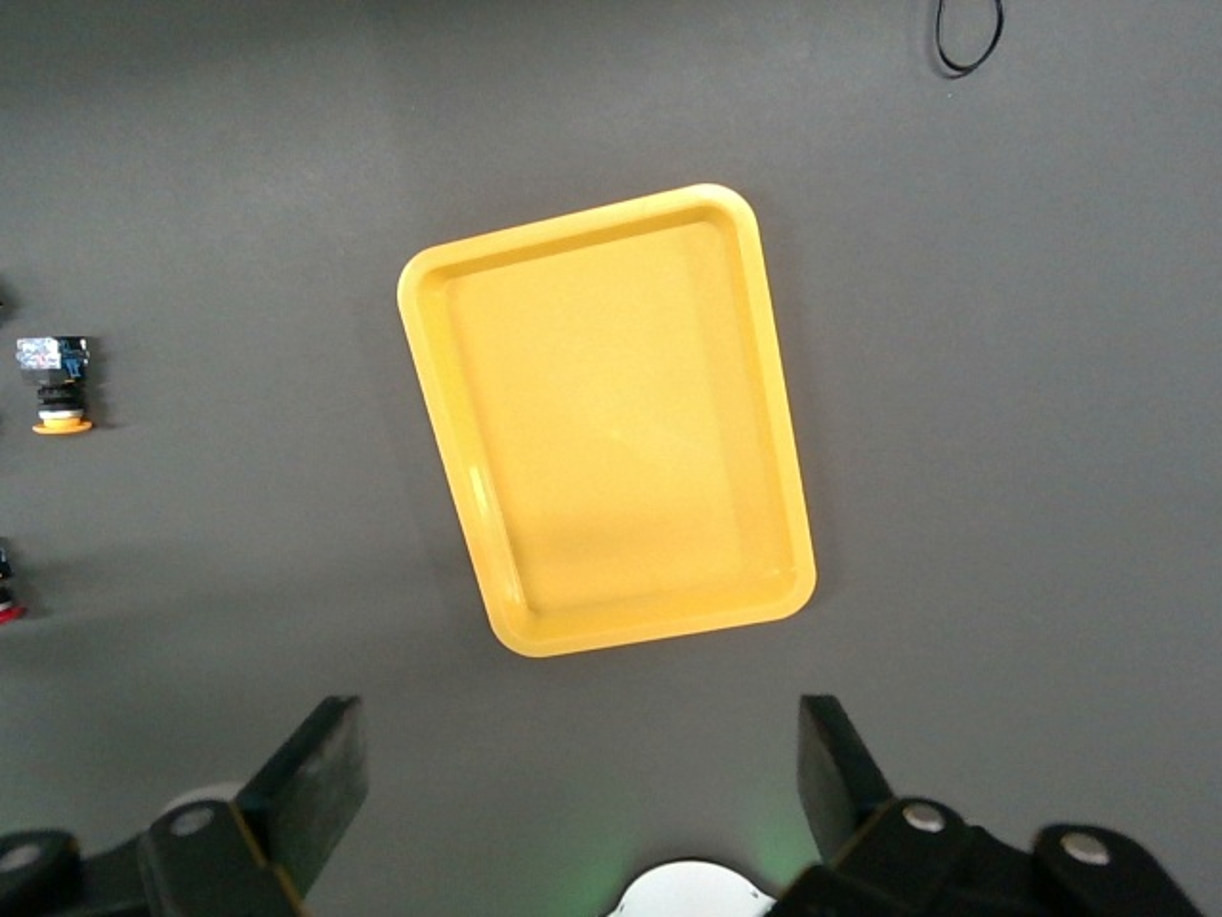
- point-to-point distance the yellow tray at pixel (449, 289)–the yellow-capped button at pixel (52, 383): 33.7 cm.
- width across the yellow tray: 26.5 cm.
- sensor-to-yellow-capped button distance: 59.1 cm.
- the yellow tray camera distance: 56.4 cm.
